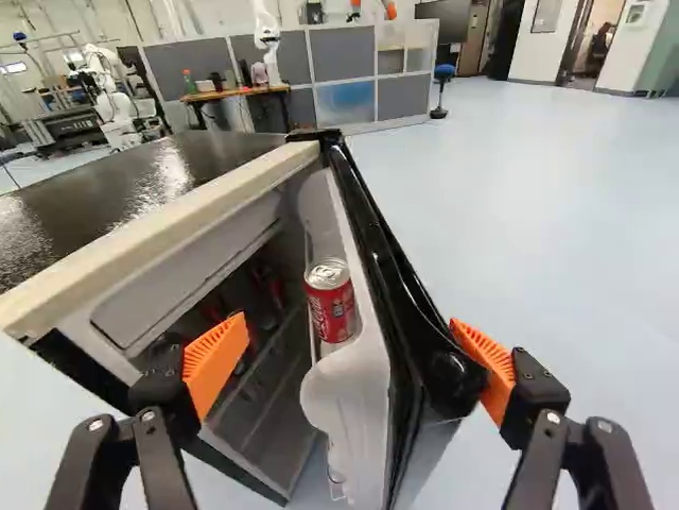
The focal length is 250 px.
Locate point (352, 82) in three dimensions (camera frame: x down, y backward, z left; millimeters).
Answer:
(-2328, -3213, -41)

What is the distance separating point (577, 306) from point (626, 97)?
6449mm

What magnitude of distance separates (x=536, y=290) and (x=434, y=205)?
0.937m

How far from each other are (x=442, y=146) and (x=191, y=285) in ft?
10.551

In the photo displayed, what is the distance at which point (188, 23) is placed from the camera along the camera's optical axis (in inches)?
110.09

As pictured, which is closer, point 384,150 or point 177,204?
point 177,204

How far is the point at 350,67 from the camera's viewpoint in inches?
122.58

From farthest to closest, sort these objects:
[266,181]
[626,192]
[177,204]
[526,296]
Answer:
[626,192] → [526,296] → [266,181] → [177,204]

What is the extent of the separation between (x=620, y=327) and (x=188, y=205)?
4.994ft

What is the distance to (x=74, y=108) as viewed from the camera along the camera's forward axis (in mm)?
3788

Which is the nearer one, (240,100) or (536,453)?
(536,453)

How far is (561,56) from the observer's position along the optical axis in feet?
16.875

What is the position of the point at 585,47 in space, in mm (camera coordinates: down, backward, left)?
(-4567, -5050, -4943)

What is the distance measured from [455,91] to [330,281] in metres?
7.230

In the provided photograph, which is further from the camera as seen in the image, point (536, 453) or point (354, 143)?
point (354, 143)

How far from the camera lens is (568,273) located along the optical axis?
1270mm

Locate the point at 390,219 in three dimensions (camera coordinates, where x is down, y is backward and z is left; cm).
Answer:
(-32.1, -178.7, -29.2)

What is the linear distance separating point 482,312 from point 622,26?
6929 millimetres

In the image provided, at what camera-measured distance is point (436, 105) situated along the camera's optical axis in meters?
4.136

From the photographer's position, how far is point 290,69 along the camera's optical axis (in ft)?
9.528

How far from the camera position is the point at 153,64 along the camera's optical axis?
2385 millimetres

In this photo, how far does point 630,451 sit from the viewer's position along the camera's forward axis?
0.291 feet

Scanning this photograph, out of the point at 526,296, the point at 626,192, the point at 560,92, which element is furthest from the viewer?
the point at 560,92
